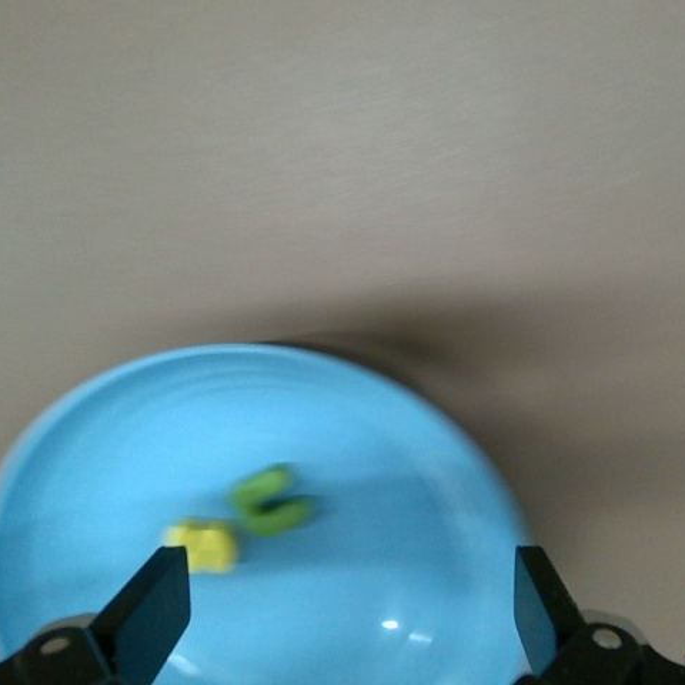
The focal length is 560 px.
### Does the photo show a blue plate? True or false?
True

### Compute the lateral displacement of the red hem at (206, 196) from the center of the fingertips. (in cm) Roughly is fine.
I don't see the red hem anywhere in the frame.

